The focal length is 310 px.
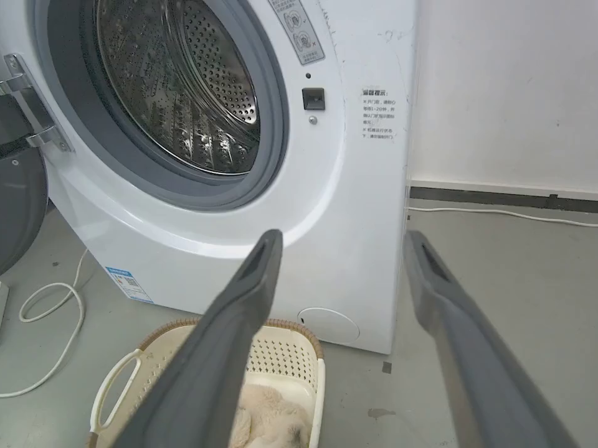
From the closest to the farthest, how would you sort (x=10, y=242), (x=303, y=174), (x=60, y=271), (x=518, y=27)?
1. (x=303, y=174)
2. (x=10, y=242)
3. (x=518, y=27)
4. (x=60, y=271)

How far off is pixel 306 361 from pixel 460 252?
48.4 cm

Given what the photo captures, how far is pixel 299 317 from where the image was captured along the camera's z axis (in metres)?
0.55

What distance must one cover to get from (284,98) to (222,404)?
1.030 ft

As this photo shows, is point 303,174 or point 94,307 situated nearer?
point 303,174

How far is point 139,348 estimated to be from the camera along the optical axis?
1.610 feet

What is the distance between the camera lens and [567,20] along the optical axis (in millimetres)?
538

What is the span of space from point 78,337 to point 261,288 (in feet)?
2.77

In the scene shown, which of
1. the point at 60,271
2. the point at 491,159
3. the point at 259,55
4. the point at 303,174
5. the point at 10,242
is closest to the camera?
the point at 259,55

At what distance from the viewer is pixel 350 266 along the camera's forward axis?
1.370 feet

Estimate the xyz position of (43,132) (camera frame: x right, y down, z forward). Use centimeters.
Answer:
(-36.4, -13.1, 46.1)

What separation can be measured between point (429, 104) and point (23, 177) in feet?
2.66

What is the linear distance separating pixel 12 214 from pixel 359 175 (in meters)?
0.52

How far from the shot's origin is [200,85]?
0.62 m

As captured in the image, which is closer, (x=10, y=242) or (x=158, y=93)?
(x=10, y=242)

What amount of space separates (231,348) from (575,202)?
3.362ft

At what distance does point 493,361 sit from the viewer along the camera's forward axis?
0.06 meters

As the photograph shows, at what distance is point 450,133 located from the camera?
2.509 feet

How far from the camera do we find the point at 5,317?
825 mm

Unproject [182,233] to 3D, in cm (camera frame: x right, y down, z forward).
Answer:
(-19.4, 1.5, 53.3)

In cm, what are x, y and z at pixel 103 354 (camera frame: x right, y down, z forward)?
(-41.5, 27.8, 68.6)

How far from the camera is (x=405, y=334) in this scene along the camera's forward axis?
600mm

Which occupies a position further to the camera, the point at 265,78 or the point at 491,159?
the point at 491,159
